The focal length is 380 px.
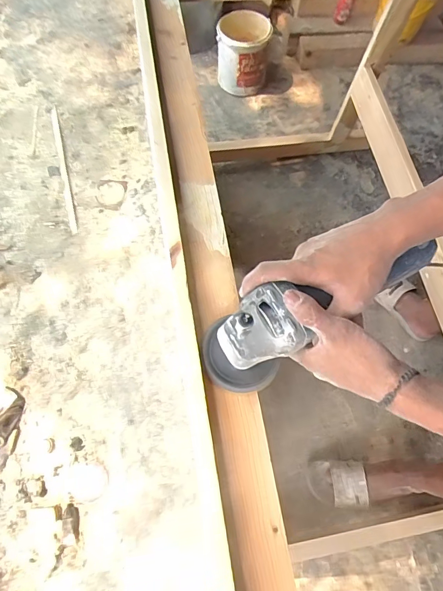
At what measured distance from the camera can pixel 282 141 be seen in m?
1.25

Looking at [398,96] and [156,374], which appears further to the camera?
[398,96]

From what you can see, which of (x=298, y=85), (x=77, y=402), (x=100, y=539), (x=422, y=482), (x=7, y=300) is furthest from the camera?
(x=298, y=85)

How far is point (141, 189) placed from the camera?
4.172ft

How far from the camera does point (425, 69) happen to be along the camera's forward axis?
1.52m

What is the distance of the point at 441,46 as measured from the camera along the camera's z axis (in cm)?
153.7

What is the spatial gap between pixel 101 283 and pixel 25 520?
65.2 centimetres

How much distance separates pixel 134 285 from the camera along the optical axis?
1137mm

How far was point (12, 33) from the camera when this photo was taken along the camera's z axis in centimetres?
162.7

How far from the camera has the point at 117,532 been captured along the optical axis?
0.93 meters

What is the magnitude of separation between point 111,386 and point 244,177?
0.78m

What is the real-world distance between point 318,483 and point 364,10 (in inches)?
63.59

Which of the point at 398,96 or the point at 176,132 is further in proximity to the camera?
the point at 398,96

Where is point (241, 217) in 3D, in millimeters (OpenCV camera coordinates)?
(64, -247, 1212)

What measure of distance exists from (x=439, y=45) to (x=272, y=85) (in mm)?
729

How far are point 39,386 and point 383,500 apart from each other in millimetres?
955

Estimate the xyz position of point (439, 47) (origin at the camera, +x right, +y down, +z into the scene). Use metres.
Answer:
(0.877, -0.994, 1.535)

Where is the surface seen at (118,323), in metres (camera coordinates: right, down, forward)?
(-0.298, 0.082, 1.105)

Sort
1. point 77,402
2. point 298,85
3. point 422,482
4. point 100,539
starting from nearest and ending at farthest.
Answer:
point 422,482 → point 100,539 → point 77,402 → point 298,85

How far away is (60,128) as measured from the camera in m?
1.39

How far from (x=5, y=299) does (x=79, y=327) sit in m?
0.27

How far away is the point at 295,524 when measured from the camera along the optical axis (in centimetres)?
90.6

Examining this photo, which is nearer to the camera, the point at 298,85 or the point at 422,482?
the point at 422,482
